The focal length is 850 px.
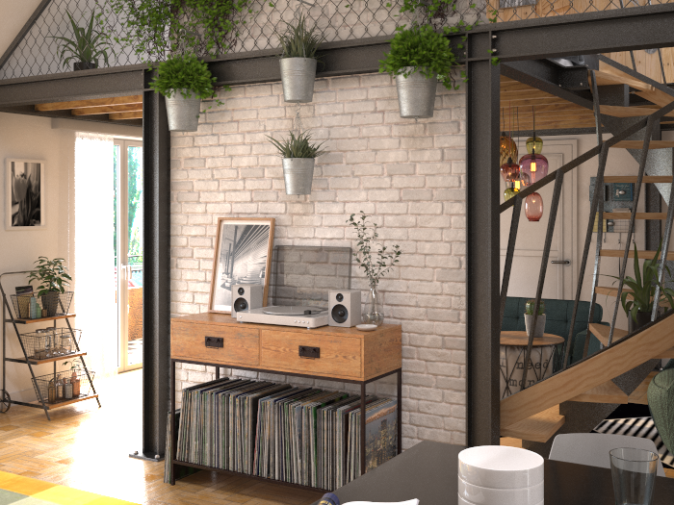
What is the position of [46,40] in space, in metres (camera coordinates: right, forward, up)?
(-2.19, 6.34, 1.60)

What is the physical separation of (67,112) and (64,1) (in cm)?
144

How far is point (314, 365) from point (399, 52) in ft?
5.46

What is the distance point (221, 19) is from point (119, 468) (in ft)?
9.25

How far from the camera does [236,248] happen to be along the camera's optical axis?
515 centimetres

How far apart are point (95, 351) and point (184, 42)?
3.38m

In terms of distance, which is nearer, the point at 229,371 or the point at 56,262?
the point at 229,371

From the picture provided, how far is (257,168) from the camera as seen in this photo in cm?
513

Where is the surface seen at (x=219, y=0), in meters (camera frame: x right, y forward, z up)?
(-0.71, 5.09, 1.53)

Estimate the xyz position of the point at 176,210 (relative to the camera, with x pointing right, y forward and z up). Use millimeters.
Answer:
(-1030, 5463, 273)

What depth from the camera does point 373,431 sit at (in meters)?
4.45

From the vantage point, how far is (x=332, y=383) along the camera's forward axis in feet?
16.2

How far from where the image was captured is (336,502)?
1939mm

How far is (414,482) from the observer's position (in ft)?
7.09

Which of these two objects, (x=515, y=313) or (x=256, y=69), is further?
(x=515, y=313)

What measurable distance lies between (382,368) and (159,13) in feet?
8.71

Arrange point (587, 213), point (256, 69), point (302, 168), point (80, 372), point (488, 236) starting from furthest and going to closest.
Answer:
point (587, 213), point (80, 372), point (256, 69), point (302, 168), point (488, 236)

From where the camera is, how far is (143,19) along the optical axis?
5.39m

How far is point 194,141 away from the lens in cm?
537

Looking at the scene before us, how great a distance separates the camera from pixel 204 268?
5.37m

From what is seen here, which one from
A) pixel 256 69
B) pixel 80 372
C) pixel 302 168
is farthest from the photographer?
pixel 80 372

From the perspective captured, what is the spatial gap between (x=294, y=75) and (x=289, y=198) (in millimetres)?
754
